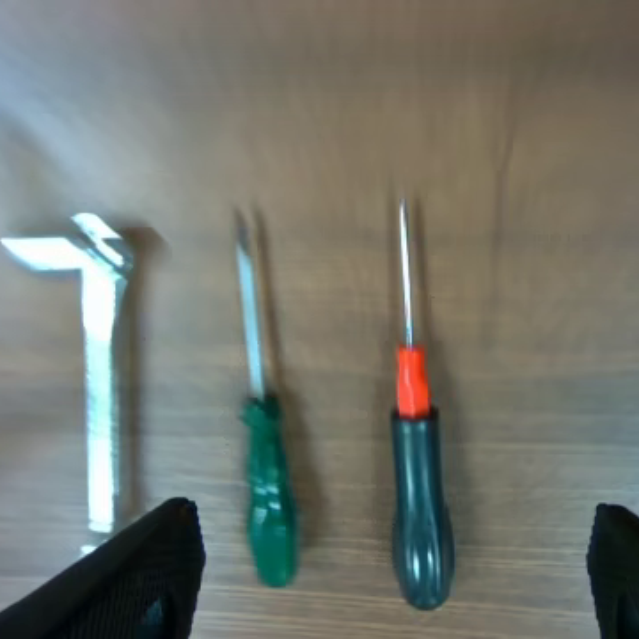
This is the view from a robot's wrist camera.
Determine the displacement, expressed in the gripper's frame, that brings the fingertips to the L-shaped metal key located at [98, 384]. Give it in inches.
Using the gripper's own axes, the move from the fingertips to the L-shaped metal key located at [98, 384] is 4.3 inches to the left, 1.6 inches down and 4.4 inches forward.
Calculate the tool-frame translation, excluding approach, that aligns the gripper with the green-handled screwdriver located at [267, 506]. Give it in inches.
Move 1.8 inches to the left and 3.0 inches down.
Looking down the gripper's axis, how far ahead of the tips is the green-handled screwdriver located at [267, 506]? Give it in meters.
0.086 meters from the fingertips.
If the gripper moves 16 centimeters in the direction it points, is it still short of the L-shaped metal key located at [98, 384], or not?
No
